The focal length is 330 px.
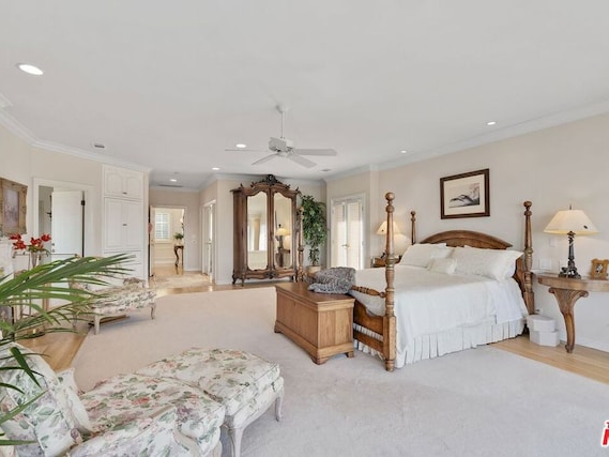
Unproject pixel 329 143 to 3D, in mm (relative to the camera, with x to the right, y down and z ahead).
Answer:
(372, -1276, 4900)

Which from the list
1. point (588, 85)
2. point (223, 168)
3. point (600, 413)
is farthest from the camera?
point (223, 168)

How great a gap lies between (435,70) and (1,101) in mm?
4178

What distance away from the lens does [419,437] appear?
6.49ft

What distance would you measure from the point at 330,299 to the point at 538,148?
10.3 feet

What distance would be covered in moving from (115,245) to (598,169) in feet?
23.8

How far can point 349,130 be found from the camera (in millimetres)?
4239

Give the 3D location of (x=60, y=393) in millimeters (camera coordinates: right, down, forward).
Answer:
(-861, 581, 1167)

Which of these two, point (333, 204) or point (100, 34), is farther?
point (333, 204)

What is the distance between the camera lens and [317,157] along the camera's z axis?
5.84 meters

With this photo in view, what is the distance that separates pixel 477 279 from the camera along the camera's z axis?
3.69 metres

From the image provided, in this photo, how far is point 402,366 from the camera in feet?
9.70

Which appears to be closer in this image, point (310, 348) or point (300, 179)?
point (310, 348)

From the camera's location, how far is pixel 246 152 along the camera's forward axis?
5389mm

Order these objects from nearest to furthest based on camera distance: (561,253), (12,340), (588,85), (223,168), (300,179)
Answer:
(12,340)
(588,85)
(561,253)
(223,168)
(300,179)

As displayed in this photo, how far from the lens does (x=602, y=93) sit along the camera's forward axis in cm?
310

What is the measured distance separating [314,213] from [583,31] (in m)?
6.11

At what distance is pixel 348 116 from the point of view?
3.72 meters

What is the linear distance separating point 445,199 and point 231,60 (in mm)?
3871

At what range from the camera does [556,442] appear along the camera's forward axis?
191cm

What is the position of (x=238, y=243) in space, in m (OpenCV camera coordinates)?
(-1.52, 0.34, 7.53)

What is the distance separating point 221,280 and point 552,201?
6329mm

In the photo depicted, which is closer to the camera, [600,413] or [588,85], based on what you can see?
[600,413]
